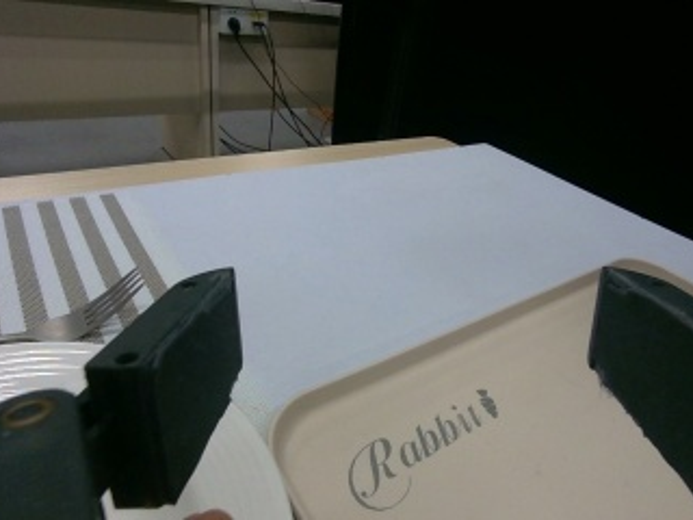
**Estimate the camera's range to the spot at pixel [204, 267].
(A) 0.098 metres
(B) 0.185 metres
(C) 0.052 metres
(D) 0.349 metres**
(D) 0.349 metres

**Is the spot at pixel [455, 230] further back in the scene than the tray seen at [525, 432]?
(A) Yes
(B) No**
(A) Yes

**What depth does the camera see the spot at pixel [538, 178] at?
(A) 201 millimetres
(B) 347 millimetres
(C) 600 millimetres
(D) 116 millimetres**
(C) 600 millimetres

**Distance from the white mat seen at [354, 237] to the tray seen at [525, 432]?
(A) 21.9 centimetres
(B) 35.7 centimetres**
(A) 21.9 centimetres

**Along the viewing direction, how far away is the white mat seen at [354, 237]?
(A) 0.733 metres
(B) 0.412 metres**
(B) 0.412 metres

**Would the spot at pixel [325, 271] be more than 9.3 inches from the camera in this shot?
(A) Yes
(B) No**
(A) Yes

